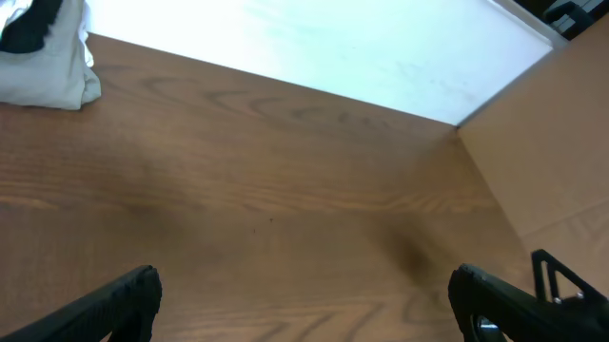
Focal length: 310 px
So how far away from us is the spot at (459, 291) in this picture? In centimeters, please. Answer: 9.1cm.
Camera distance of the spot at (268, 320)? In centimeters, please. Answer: 43.7cm.
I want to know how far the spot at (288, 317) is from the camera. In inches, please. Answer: 17.8in.
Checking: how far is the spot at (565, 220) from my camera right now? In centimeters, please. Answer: 83.5cm.
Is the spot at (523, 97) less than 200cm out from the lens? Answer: Yep.
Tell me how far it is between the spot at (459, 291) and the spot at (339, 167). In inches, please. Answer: 23.6in.
